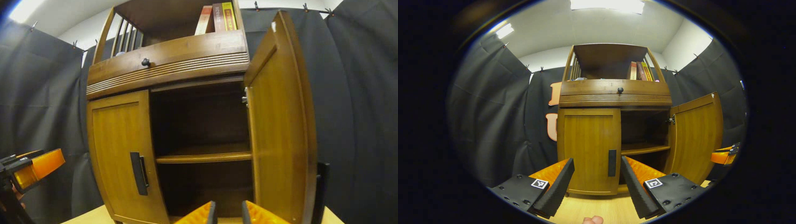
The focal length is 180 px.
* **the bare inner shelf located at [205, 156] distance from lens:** 17.8 in.
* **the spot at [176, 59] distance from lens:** 18.5 in.
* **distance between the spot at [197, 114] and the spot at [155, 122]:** 13.1 in.
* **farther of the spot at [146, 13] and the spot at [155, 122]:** The spot at [146, 13].
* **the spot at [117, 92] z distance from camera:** 19.9 in.
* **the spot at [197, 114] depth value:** 32.4 in.
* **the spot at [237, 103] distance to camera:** 30.9 in.
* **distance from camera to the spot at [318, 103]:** 31.1 in.
